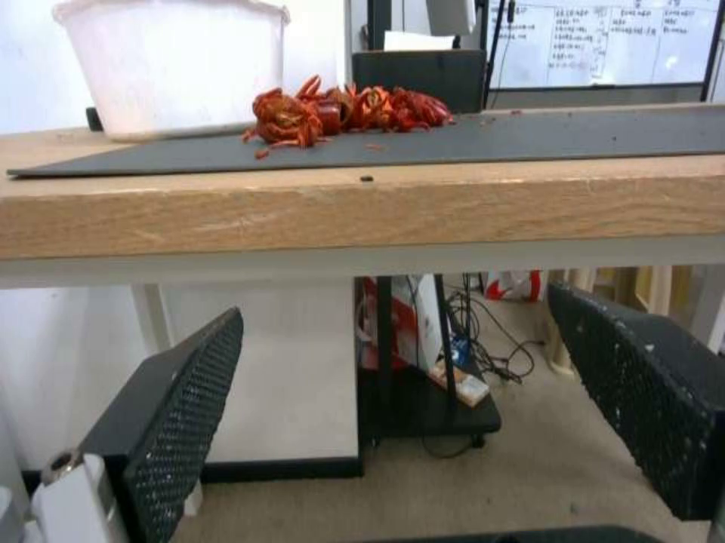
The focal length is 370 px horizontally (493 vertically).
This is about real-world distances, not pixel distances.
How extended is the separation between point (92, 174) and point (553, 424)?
1.334 m

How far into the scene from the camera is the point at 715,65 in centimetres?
245.6

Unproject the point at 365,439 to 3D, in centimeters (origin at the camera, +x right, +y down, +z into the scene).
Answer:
(1.4, 36.3, 107.8)

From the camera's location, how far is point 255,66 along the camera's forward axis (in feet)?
1.208

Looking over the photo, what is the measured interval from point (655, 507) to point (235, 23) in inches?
49.24

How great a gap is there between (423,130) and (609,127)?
151 millimetres

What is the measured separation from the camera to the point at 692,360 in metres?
0.079

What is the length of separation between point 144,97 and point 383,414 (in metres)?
0.956

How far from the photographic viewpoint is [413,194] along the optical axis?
15.8 cm

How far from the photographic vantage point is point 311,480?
41.27 inches

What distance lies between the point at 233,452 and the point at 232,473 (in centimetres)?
5.0

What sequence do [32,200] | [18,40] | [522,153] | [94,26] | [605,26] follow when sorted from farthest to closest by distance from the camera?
[605,26] > [18,40] > [94,26] > [522,153] > [32,200]

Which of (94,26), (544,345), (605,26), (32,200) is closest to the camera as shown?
(32,200)

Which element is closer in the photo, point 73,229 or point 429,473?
point 73,229

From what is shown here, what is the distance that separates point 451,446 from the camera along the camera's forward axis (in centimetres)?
113.7

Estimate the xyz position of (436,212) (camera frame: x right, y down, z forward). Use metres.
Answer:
(0.033, -0.021, 0.160)

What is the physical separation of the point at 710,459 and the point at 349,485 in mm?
1055

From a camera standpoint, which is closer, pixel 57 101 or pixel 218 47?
pixel 218 47

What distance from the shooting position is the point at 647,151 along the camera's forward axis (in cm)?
19.5

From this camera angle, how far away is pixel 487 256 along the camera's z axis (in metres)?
0.170

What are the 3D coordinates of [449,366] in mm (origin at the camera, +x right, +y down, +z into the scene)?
(268, 209, 1112)

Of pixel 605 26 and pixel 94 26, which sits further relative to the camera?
pixel 605 26

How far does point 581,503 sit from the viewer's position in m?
0.967
